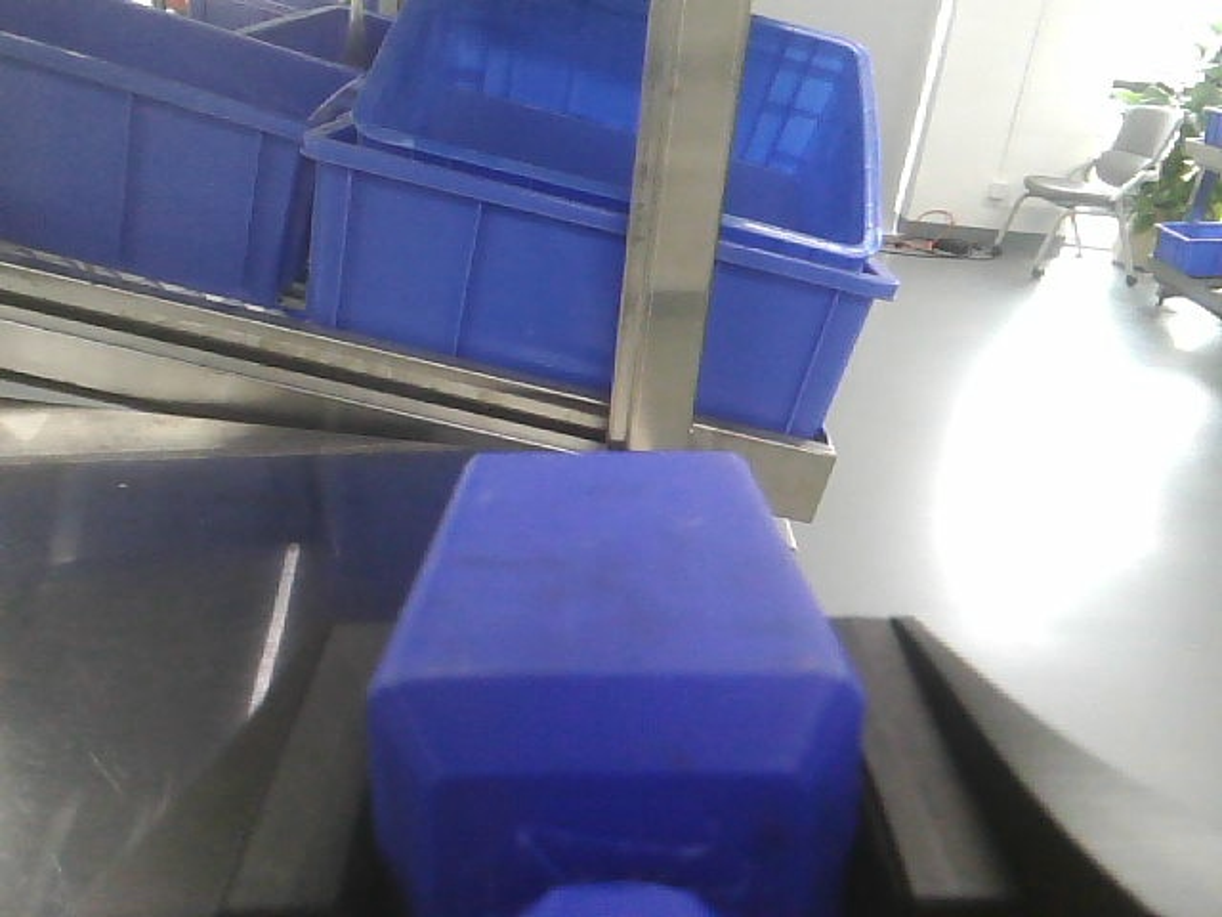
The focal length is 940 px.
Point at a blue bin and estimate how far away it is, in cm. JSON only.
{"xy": [617, 692], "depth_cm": 7.3}
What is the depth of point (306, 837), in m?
0.074
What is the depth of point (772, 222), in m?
1.026
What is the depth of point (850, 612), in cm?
183.1
